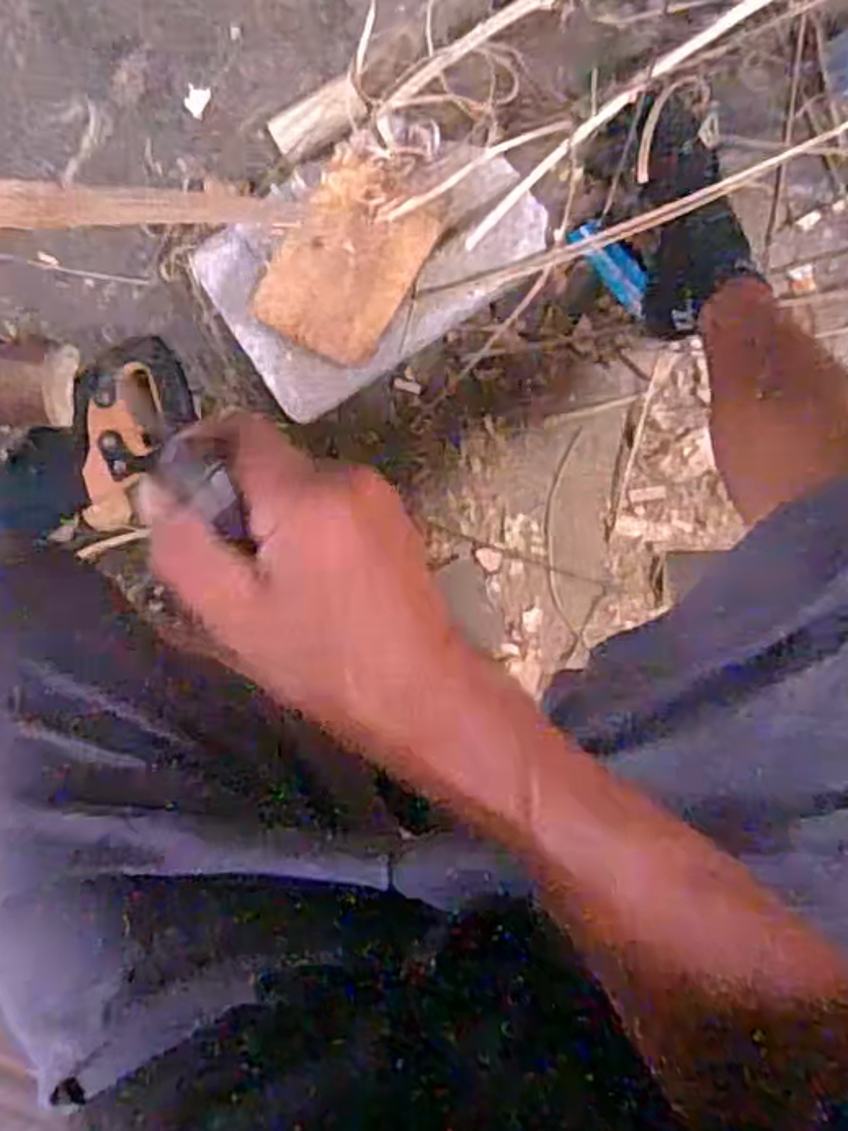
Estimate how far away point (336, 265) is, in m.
0.830
